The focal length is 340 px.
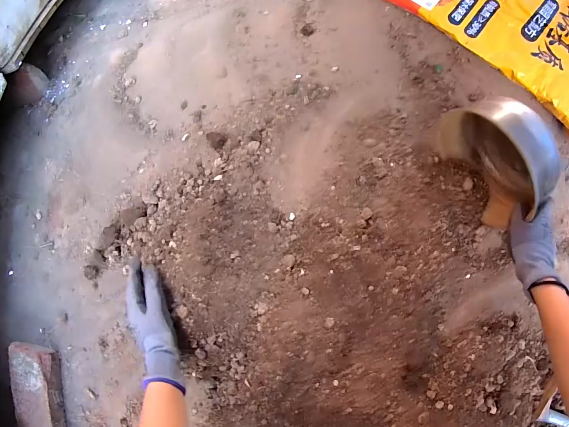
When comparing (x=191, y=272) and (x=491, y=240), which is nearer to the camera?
(x=191, y=272)

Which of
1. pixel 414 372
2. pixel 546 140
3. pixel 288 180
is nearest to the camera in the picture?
pixel 546 140

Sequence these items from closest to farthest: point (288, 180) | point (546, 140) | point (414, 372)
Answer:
point (546, 140) → point (414, 372) → point (288, 180)

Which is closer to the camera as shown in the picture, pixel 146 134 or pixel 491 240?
pixel 491 240

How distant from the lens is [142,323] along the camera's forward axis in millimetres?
419

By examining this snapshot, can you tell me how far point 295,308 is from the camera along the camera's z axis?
453 millimetres

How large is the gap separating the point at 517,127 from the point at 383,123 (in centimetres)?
24.1

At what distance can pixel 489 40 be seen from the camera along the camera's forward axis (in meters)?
0.53

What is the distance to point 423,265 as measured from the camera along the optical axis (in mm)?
453

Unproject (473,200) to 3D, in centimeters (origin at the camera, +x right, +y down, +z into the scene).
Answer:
(29.7, -2.8, 48.2)

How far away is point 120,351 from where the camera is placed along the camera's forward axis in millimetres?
493

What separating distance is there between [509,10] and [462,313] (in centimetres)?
62.7

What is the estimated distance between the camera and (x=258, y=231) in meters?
0.51

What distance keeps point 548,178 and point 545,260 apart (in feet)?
0.37

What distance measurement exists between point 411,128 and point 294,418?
0.51m

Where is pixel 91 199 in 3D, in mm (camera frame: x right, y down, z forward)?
(-362, -37, 560)

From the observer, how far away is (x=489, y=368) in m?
0.42

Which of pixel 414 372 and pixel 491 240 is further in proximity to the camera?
pixel 491 240

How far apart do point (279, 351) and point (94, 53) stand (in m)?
0.78

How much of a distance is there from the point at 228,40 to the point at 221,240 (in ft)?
1.39

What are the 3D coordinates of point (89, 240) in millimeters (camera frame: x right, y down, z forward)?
(-356, 35, 542)

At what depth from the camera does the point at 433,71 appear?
577 millimetres

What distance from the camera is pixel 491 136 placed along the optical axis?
0.49 meters
